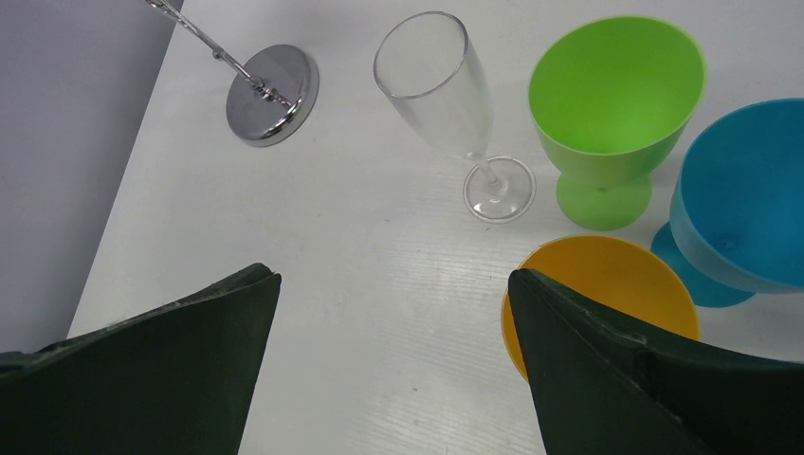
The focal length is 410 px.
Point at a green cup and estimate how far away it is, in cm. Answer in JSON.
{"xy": [618, 80], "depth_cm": 24.5}
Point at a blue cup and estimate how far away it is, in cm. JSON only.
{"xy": [729, 244], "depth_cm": 26.3}
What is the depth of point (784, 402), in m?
0.048
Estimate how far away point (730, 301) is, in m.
0.297
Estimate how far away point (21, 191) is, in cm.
59.2
